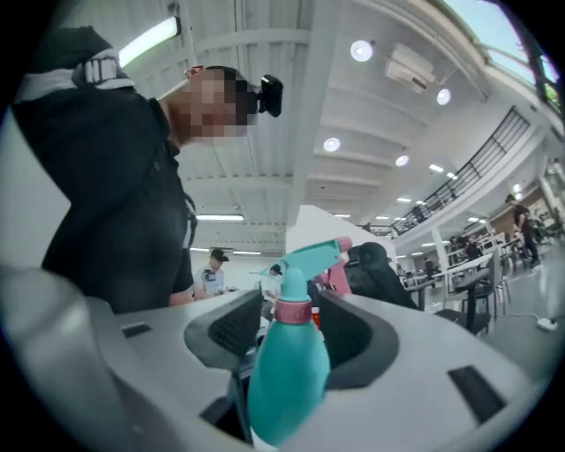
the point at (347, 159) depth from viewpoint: 499.3 centimetres
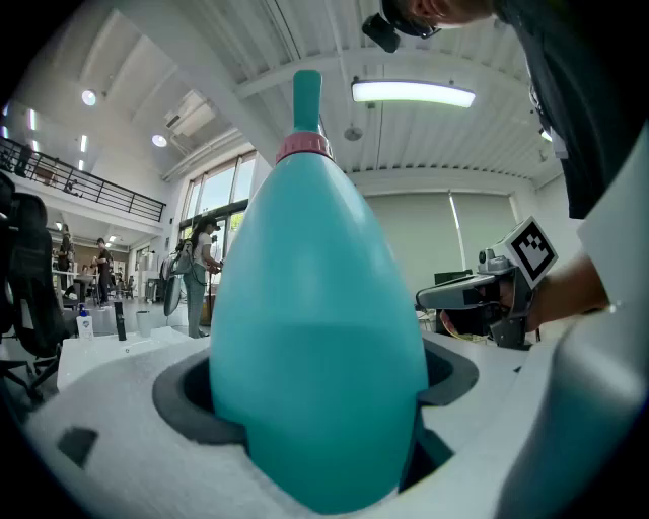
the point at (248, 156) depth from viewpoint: 372.5 centimetres
